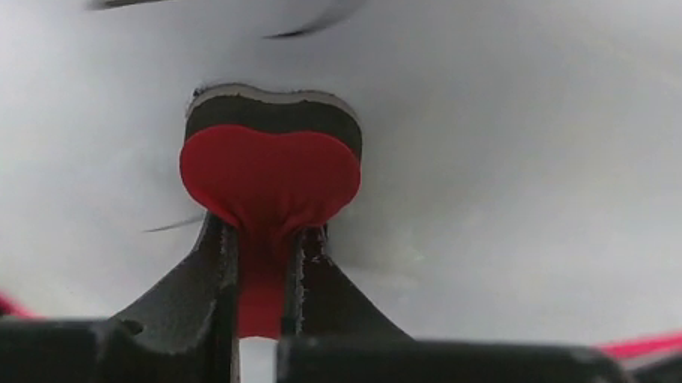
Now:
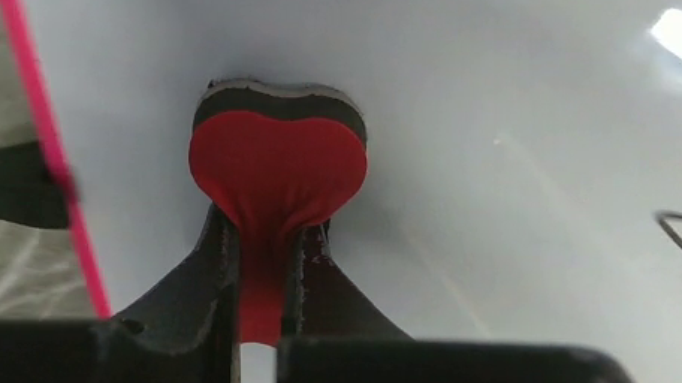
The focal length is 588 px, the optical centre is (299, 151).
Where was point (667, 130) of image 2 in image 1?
out of view
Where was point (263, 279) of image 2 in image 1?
moved
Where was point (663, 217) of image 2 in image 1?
out of view
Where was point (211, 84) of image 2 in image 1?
moved
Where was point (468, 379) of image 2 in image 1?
on the gripper
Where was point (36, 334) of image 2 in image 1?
on the gripper
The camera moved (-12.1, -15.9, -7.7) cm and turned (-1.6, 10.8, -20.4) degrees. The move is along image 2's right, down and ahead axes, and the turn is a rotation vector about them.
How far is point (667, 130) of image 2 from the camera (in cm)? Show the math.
Match in image 1: out of view, so can't triangulate
Depth by eye ≈ 12.7 cm
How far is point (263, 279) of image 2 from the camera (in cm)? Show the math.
Match in image 1: it moved, so can't triangulate
Depth by eye ≈ 12.6 cm
